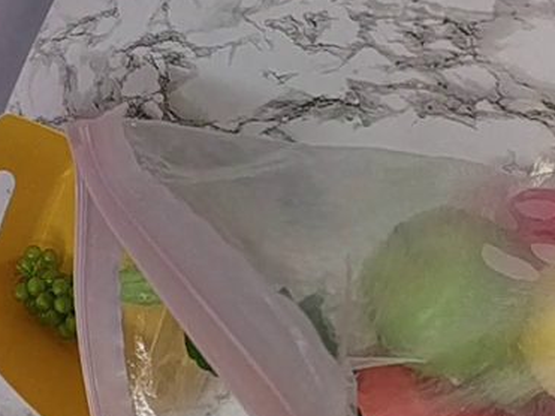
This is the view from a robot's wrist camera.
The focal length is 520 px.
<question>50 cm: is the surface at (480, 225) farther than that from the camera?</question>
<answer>nope</answer>
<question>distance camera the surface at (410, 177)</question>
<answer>Its depth is about 37.1 cm.</answer>
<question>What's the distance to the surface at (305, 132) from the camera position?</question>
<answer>Somewhere near 43.5 cm.</answer>
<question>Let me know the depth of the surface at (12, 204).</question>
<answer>Estimated at 52.4 cm.</answer>
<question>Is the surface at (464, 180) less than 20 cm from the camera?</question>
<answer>nope</answer>
